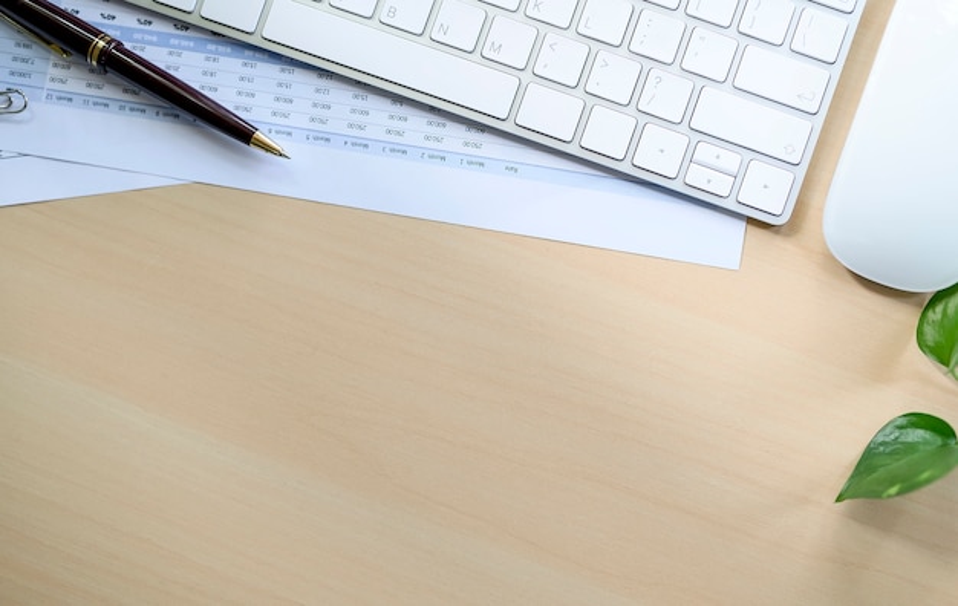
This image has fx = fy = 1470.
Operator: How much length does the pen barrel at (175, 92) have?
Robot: Approximately 5.9 cm
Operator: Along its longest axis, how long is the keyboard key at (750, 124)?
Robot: Approximately 4.0 cm
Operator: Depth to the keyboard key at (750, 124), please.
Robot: Approximately 50.0 cm
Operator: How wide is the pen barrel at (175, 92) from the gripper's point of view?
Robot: Approximately 0.9 cm
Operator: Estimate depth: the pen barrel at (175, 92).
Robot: Approximately 50.6 cm
